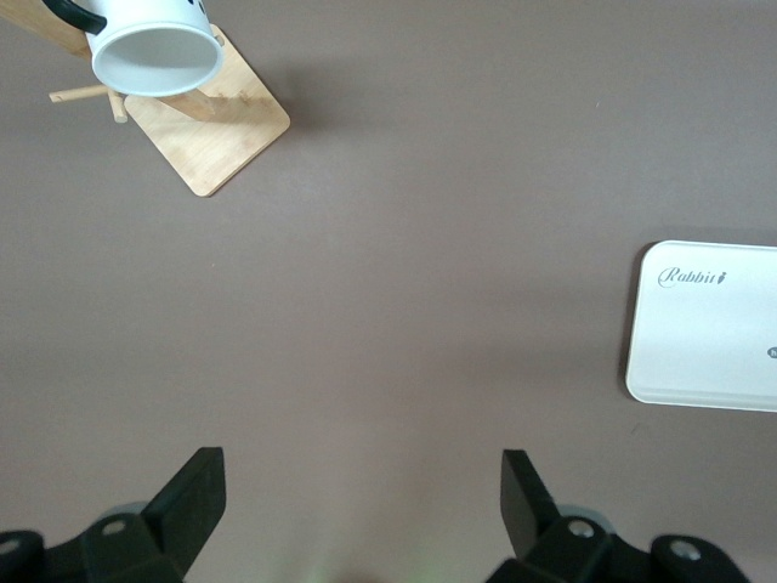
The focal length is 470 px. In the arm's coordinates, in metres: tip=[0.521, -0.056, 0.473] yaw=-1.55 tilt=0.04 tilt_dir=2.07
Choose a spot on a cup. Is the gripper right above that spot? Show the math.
Cup: pixel (154, 47)
Spot straight below the gripper: (398, 304)
Gap right in the picture ≈ -0.184 m
Gap up in the picture ≈ 0.242 m
Picture right, in the arm's axes = (cos(yaw), sin(yaw)) = (cos(-1.55), sin(-1.55)) = (0.021, -1.000)
Picture up, in the arm's axes = (-sin(yaw), cos(yaw)) = (1.000, 0.021)
Move = gap right × picture right + gap up × picture up = -0.184 × (0.021, -1.000) + 0.242 × (1.000, 0.021) = (0.238, 0.189) m
Goal = tip + move = (0.521, -0.056) + (0.238, 0.189) = (0.759, 0.133) m
Distance to move = √(0.238² + 0.189²) = 0.304 m
Lined up (within 0.02 m)? 0.304 ≥ 0.02, so no
